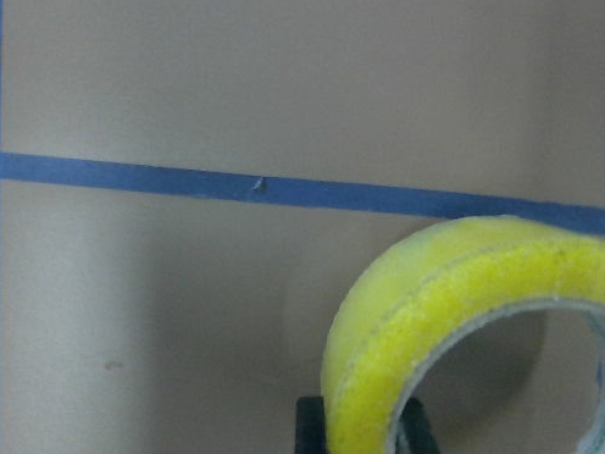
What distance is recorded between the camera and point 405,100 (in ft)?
0.673

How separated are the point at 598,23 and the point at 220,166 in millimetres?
146

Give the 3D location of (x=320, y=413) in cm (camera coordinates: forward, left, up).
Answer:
(14.6, -0.5, -4.8)

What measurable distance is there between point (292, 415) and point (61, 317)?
9.8 centimetres

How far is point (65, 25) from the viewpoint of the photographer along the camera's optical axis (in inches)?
8.15

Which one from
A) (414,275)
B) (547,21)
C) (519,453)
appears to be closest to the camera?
(414,275)

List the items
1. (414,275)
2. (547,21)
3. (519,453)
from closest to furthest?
(414,275) < (547,21) < (519,453)

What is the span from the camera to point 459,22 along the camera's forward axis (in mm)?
201

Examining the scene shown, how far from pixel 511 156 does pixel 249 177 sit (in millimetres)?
97

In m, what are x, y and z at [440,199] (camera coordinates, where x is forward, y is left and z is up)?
(0.208, -0.051, 0.010)

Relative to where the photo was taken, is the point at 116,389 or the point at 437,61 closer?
the point at 437,61

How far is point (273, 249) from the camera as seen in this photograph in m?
0.214

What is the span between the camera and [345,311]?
0.173 metres

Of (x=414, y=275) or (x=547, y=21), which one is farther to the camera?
(x=547, y=21)

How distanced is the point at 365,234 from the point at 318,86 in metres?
0.058

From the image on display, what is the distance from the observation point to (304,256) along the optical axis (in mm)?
214

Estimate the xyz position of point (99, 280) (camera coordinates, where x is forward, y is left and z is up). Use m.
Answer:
(0.219, 0.078, -0.020)

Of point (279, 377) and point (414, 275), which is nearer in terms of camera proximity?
point (414, 275)

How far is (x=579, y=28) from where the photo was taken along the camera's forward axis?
0.655 feet

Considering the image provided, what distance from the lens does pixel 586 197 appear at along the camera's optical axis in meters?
0.207

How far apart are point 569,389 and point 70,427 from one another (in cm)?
19.8

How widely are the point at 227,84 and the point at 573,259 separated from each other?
0.133 m

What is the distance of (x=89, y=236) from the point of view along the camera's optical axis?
8.53 inches
